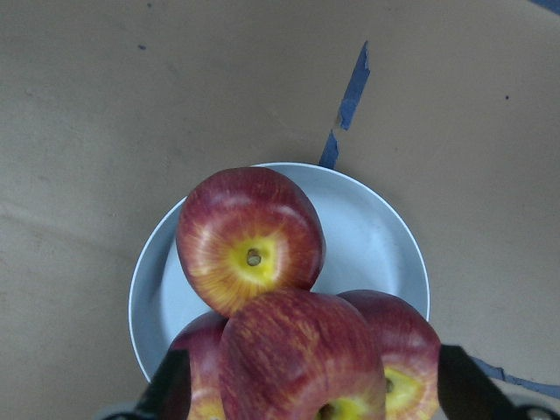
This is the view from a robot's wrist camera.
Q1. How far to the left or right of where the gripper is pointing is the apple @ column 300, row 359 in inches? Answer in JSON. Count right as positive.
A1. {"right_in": -0.2}

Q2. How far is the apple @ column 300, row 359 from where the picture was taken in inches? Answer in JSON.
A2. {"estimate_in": 5.5}

